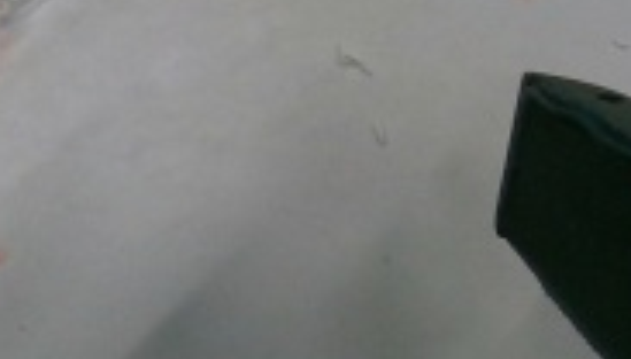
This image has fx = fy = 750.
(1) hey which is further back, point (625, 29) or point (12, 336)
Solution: Point (625, 29) is further away.
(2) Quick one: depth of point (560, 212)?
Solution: I'd estimate 94 millimeters.
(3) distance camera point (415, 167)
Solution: Maybe 132 millimeters.
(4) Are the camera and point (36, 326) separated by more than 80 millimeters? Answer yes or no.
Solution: Yes.
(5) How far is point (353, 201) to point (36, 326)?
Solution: 58 millimeters
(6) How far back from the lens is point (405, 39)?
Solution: Maybe 145 millimeters.
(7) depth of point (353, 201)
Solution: It's about 130 millimeters away.
